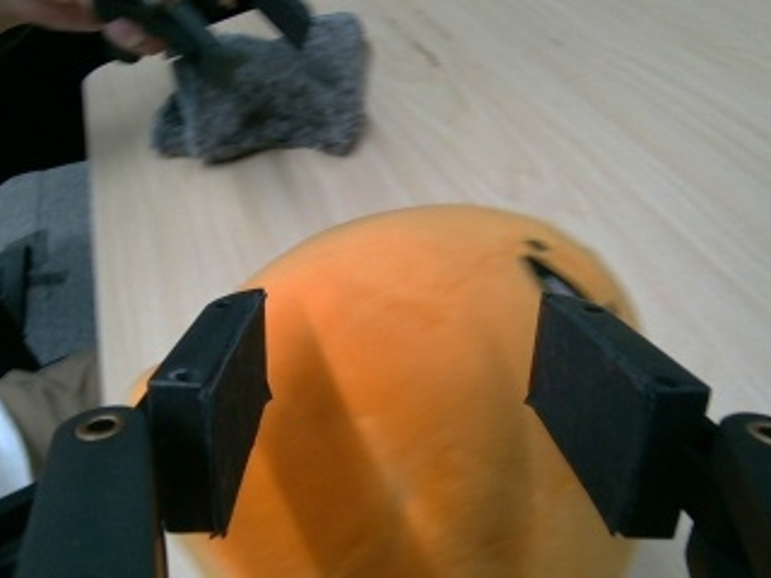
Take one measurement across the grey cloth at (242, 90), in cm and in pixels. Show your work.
Physical span ≈ 13.3 cm
Edge pixels: (171, 96), (363, 81)
Span in pixels = √((363 − 171)² + (96 − 81)²) = 193 px
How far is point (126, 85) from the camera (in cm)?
44.9
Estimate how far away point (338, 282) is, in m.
0.111
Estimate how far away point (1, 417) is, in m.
0.346
